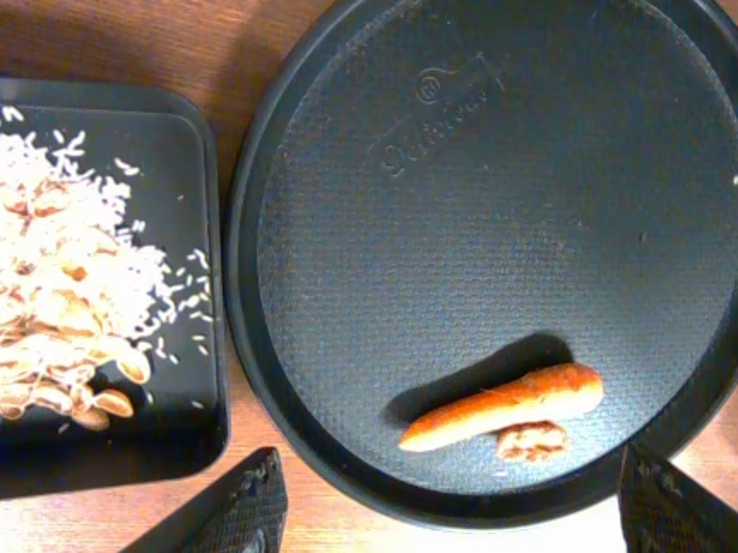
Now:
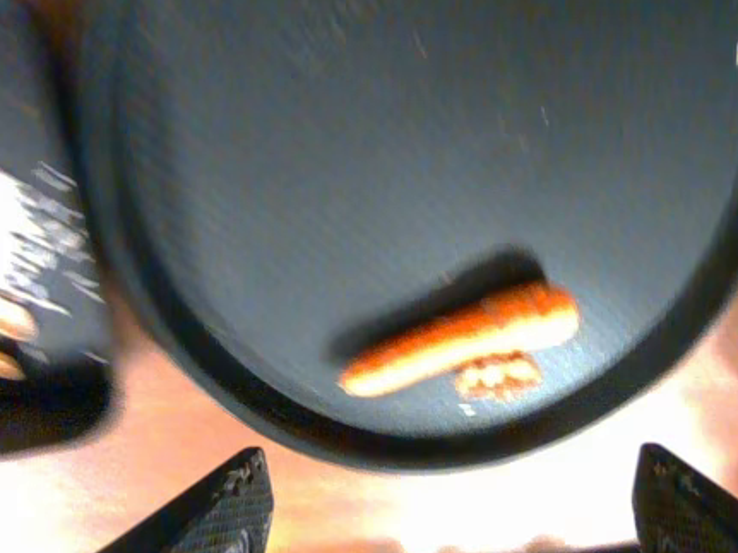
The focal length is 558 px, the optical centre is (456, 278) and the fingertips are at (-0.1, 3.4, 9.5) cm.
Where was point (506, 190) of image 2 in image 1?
[548, 286]
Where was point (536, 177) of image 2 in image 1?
[572, 276]
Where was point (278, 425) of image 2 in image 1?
[338, 473]
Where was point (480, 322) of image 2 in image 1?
[520, 394]
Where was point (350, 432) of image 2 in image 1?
[398, 486]
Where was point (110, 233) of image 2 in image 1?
[234, 300]
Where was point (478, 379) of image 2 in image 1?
[513, 443]
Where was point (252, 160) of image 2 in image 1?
[350, 251]
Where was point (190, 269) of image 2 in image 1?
[289, 338]
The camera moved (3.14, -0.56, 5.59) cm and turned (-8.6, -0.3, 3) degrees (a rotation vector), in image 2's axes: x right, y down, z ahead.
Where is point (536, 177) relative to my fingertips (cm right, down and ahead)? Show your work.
In image 1: (572, 276)
Lens distortion: small
With the camera's turn undone = (572, 276) rotated by (8.6, 0.3, -3) degrees = (574, 185)
Shift in x = 574 − 536 = 38 px
Pixels from centre = 574 − 456 = 118 px
Depth = (focal length × move right − pixels from centre × move ahead) / shift = (558 × 3.14 − 118 × 5.59) / 38 = (1752.12 − 659.62) / 38 = 1092.5 / 38 = 28.8 cm
Right of the camera = (x − centre x) × depth / focal length = (536 − 456) × 28.8 / 558 = 4.1 cm
Down from the camera = (y − centre y) × depth / focal length = (177 − 278) × 28.8 / 558 = -5.2 cm
Offset = (right, down, depth) − fingertips = (4.1, -5.2, 28.8) − (-0.1, 3.4, 9.5) = (4.2, -8.6, 19.3) cm
Between the fingers? no
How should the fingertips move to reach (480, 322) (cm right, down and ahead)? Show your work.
In image 1: (520, 394)
Lens distortion: small
With the camera's turn undone = (520, 394) rotated by (8.6, 0.3, -3) degrees = (525, 305)
Shift in x = 525 − 480 = 45 px
Pixels from centre = 525 − 456 = 69 px
Depth = (focal length × move right − pixels from centre × move ahead) / shift = (558 × 3.14 − 69 × 5.59) / 45 = (1752.12 − 385.71) / 45 = 1366.41 / 45 = 30.4 cm
Right of the camera = (x − centre x) × depth / focal length = (480 − 456) × 30.4 / 558 = 1.3 cm
Down from the camera = (y − centre y) × depth / focal length = (322 − 278) × 30.4 / 558 = 2.4 cm
Offset = (right, down, depth) − fingertips = (1.3, 2.4, 30.4) − (-0.1, 3.4, 9.5) = (1.4, -1.0, 20.9) cm
Between the fingers? no
